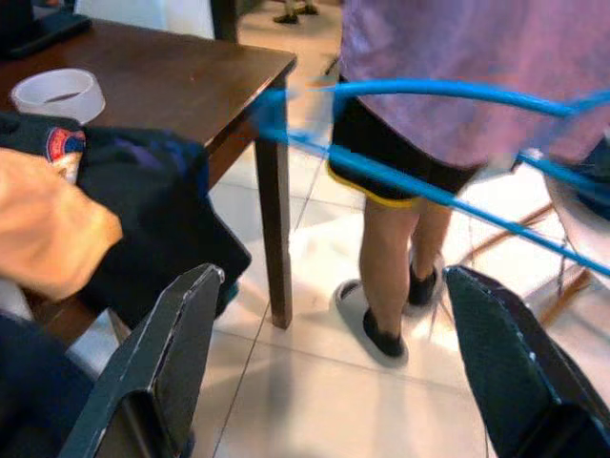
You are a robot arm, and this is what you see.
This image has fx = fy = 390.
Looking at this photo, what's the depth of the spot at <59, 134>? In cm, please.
36.9 centimeters or so.
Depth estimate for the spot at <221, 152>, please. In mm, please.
Somewhere near 445 millimeters.
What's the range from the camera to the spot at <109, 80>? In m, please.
I'd say 0.508 meters.
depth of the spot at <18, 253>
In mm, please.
About 240 millimeters.
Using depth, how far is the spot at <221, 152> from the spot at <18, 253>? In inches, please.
It's about 9.5 inches.
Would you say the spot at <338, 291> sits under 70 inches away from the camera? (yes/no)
yes
